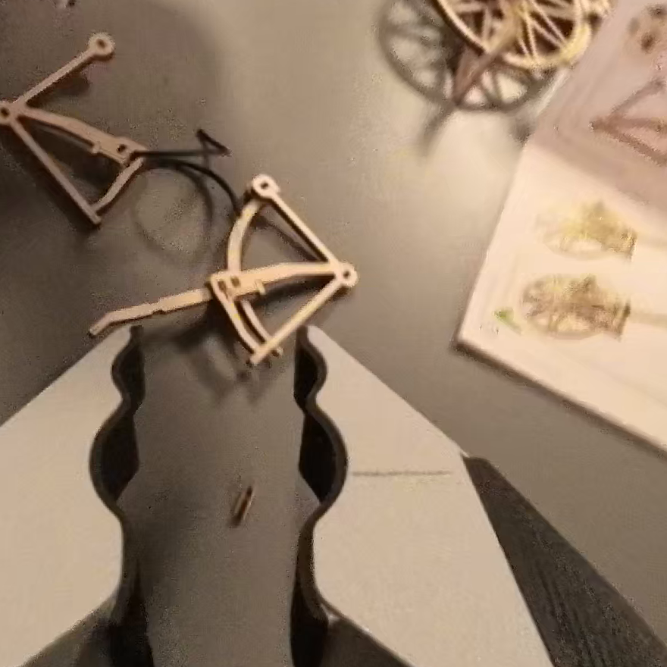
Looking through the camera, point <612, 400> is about 21 cm away.
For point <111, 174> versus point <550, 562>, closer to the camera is point <550, 562>.
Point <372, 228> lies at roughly 21 cm from the camera.
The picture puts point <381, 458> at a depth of 10 cm.
